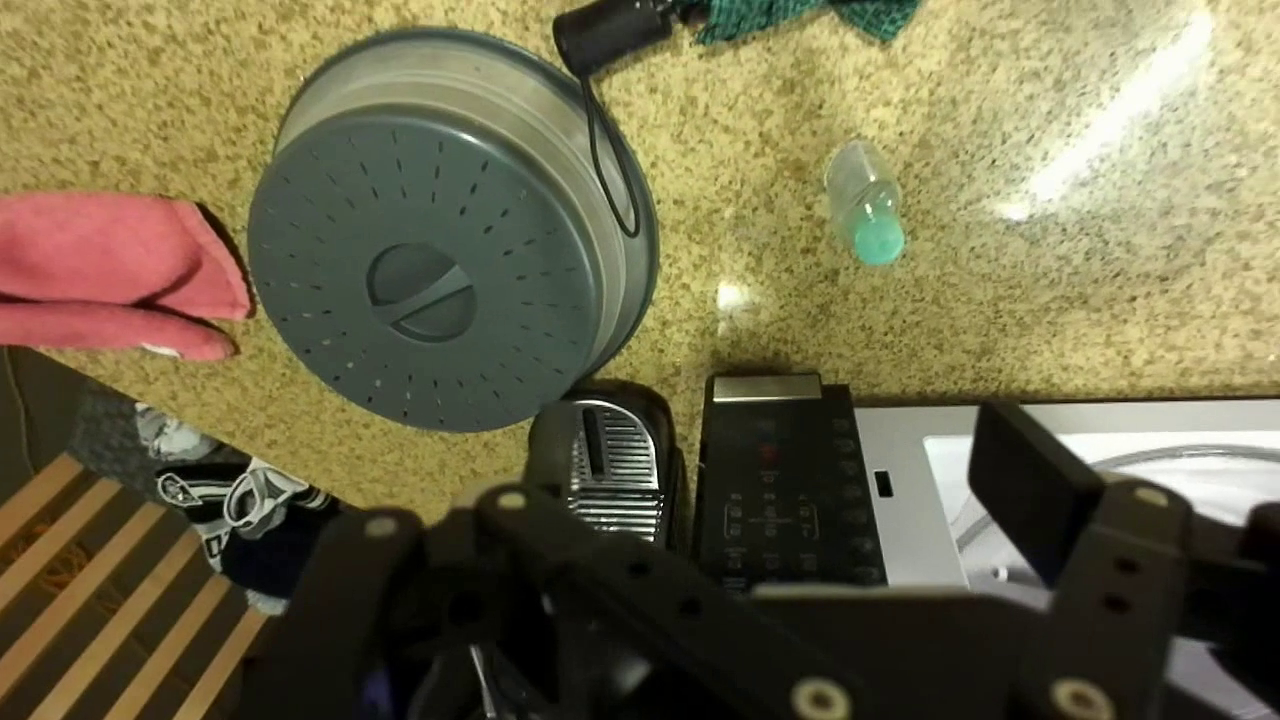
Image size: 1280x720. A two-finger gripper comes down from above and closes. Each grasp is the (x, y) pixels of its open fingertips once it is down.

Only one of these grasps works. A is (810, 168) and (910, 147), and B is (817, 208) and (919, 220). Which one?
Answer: B

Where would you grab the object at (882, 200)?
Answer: [[817, 232], [917, 192]]

